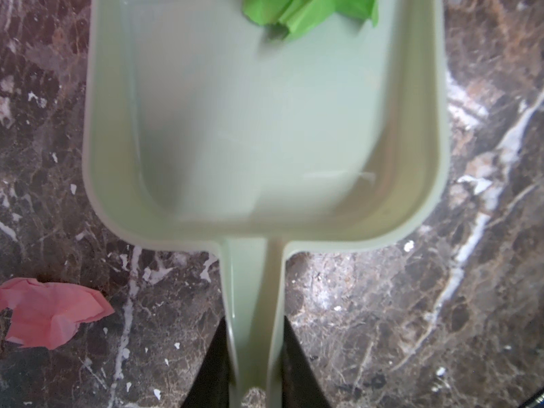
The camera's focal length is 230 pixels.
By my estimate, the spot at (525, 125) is 10.6 centimeters from the camera.
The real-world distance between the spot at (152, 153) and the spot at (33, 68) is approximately 9.9 centimeters.
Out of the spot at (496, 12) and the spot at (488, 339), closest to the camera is the spot at (496, 12).
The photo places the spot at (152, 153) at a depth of 9.8 centimeters.
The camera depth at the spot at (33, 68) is 11.7 centimeters.
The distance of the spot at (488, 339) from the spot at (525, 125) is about 9.9 centimeters.
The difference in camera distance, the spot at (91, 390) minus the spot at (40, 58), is 5.4 centimeters.
